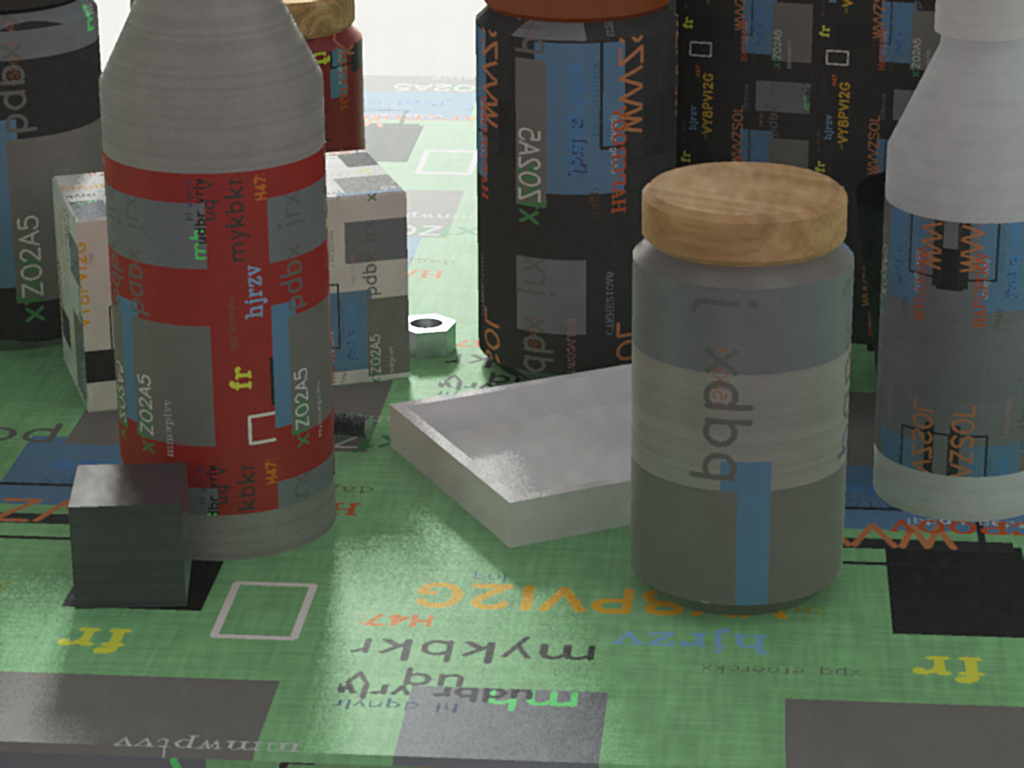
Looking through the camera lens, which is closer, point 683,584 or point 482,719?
point 482,719

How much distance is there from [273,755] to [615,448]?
0.23m

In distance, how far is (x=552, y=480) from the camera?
0.90 m

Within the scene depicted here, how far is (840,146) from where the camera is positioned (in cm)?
100.7

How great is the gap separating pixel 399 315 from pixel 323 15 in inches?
6.93

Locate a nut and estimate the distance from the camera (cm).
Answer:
(431, 336), 101.6 cm

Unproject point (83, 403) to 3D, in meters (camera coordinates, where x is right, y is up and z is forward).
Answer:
(-0.150, -0.007, 0.977)

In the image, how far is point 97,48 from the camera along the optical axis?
101.9 cm

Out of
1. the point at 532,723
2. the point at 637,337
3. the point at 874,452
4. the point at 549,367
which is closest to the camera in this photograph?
the point at 532,723

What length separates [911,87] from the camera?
0.99 metres

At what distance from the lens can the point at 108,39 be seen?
3.46 m

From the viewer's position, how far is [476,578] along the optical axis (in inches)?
32.88

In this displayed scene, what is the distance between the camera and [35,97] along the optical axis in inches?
39.17

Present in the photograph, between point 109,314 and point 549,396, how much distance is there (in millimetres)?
154

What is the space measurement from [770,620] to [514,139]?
0.755 feet

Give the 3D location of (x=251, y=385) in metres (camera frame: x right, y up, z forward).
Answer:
(-0.078, 0.000, 0.831)

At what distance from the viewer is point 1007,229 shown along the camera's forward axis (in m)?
0.84

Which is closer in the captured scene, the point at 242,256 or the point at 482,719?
the point at 482,719
